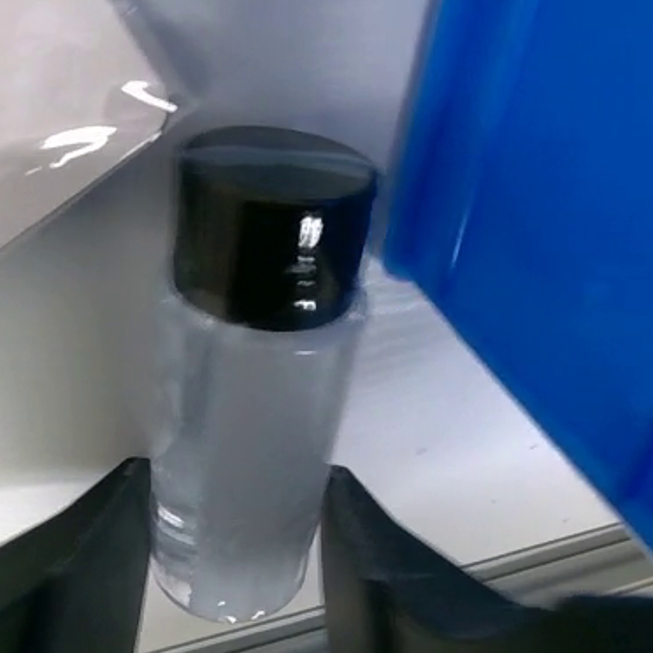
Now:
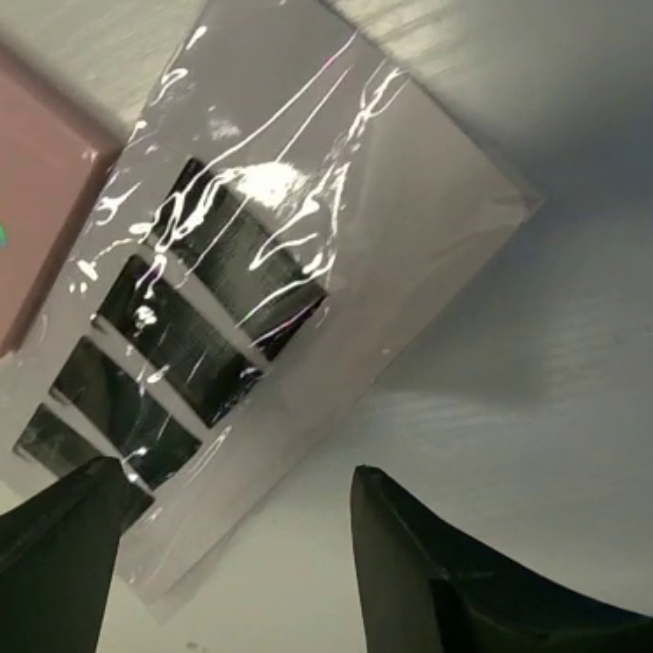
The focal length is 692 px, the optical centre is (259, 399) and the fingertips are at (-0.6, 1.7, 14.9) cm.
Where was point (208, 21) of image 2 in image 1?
out of view
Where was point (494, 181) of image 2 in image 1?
[126, 62]
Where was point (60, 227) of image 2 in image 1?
out of view
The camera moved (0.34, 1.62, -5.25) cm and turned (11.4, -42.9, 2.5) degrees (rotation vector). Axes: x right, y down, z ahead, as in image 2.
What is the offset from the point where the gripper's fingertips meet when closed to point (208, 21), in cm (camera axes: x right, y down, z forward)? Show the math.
Match in image 1: out of view, so can't triangulate
Depth by eye ~ 14.2 cm
Right of the camera = (x - centre x) * depth / focal length = (208 - 259) * 14.2 / 692 = -1.0 cm
Down from the camera = (y - centre y) * depth / focal length = (21 - 399) * 14.2 / 692 = -7.8 cm
From the fingertips = (right, down, depth) - fingertips = (-1.0, -7.8, 14.2) - (-0.6, 1.7, 14.9) = (-0.4, -9.5, -0.7) cm
Between the fingers? no
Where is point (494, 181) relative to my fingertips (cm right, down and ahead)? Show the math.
Match in image 1: (126, 62)
Lens distortion: small
Corrected for the turn = (126, 62) rotated by (-11.4, 42.9, -2.5) degrees = (668, 184)
Parallax in x = 668 - 494 = 174 px
Pixels from centre = 668 - 259 = 409 px
Depth = (focal length * move right - pixels from centre * move ahead) / parallax = (692 * 0.34 - 409 * (-5.25)) / 174 = (235.28 - (-2147.25)) / 174 = 2382.53 / 174 = 13.7 cm
Right of the camera = (x - centre x) * depth / focal length = (494 - 259) * 13.7 / 692 = 4.7 cm
Down from the camera = (y - centre y) * depth / focal length = (181 - 399) * 13.7 / 692 = -4.3 cm
From the fingertips = (right, down, depth) - fingertips = (4.7, -4.3, 13.7) - (-0.6, 1.7, 14.9) = (5.3, -6.0, -1.2) cm
Between the fingers? no
